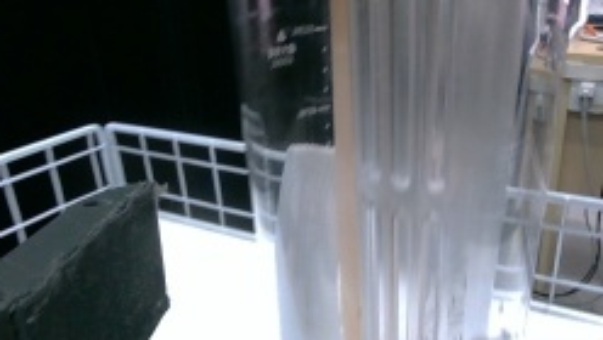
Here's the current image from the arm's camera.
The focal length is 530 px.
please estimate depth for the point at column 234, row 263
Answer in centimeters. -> Looks like 27.3cm.
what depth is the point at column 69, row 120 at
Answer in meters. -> The point at column 69, row 120 sits about 1.408m away.
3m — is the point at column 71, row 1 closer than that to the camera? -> Yep.
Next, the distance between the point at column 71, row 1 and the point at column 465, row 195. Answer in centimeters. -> 144.9cm or so.
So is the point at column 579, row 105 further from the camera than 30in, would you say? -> Yep.
